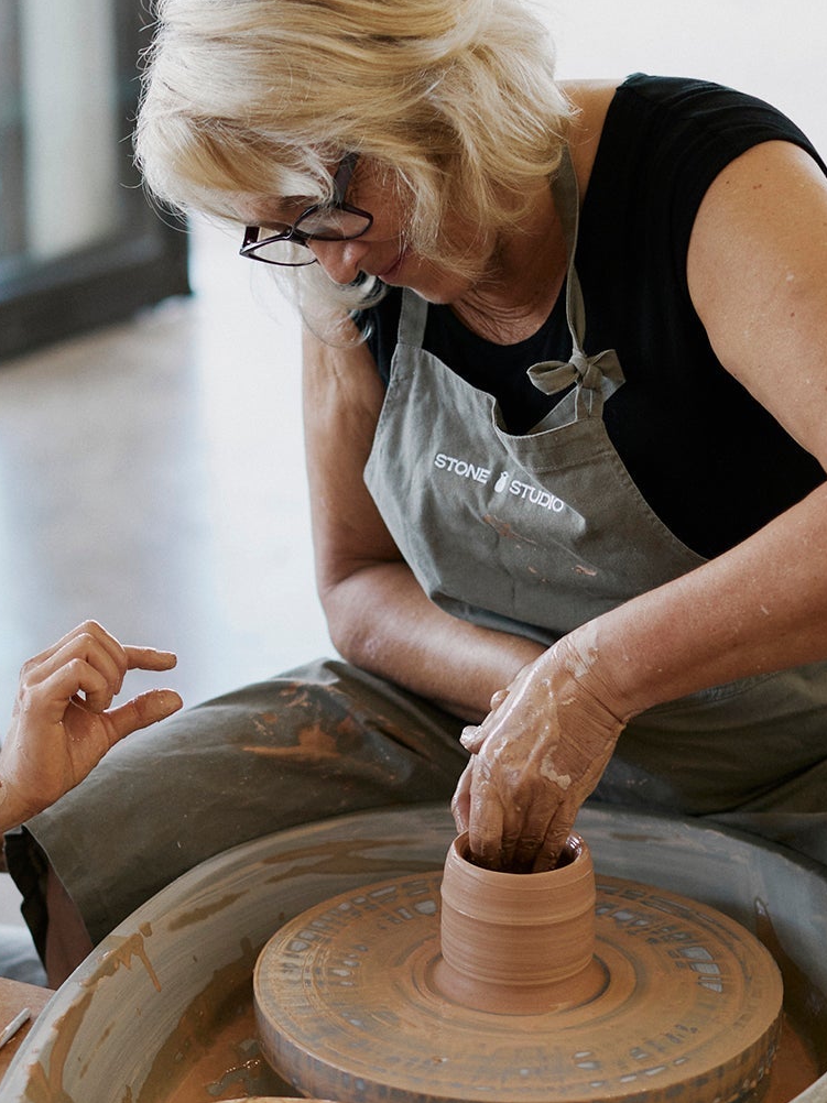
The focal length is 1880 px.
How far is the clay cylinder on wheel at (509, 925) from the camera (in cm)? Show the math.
Edges: (573, 835), (571, 1005)
True span ≈ 12.4 cm
Span in pixels = √((573 − 571)² + (1005 − 835)²) = 170 px
Distance = focal length × true span ÷ span in pixels = 1880 × 12.4 ÷ 170 = 137.1 cm
